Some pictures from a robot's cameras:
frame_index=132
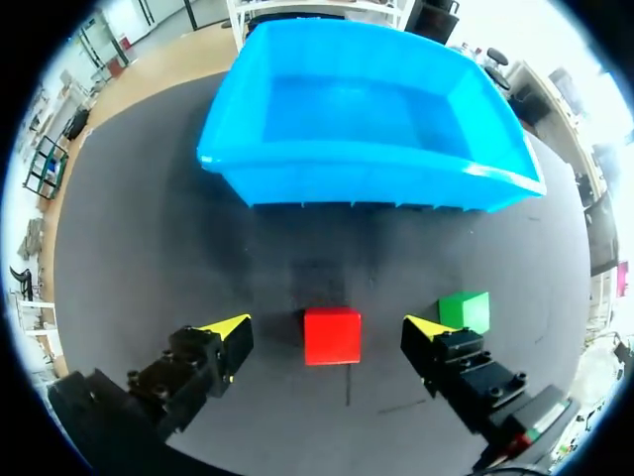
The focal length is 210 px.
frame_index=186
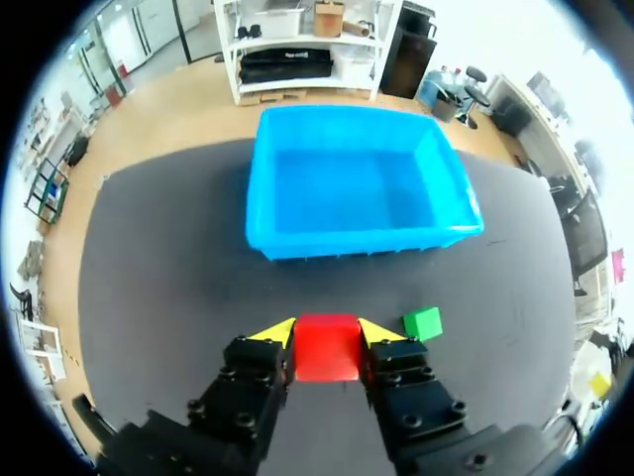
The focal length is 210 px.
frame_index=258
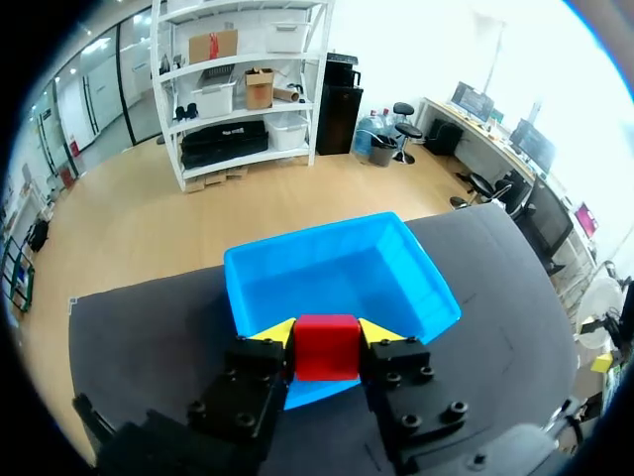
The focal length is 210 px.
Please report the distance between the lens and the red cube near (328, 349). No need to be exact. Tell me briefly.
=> Close to 4 inches.
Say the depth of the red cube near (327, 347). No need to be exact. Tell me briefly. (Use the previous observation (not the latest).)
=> Roughly 4 inches from the viewpoint.
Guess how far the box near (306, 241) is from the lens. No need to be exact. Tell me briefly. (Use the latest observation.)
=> 9 inches, roughly.
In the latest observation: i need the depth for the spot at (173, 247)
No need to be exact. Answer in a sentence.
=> It's roughly 41 inches from the lens.
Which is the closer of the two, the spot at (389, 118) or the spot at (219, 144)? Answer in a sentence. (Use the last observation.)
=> The spot at (219, 144) is closer.
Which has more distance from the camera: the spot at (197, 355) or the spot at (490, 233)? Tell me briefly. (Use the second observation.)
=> The spot at (490, 233), I'd say.
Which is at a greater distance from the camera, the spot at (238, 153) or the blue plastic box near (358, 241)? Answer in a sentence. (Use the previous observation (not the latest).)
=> The spot at (238, 153) lies farther out.
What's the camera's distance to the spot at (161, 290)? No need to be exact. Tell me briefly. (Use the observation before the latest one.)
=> Approximately 8 inches.
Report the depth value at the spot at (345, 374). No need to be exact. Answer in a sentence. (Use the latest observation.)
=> It's 4 inches away.
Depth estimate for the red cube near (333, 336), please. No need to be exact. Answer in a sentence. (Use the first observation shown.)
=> It's 4 inches away.
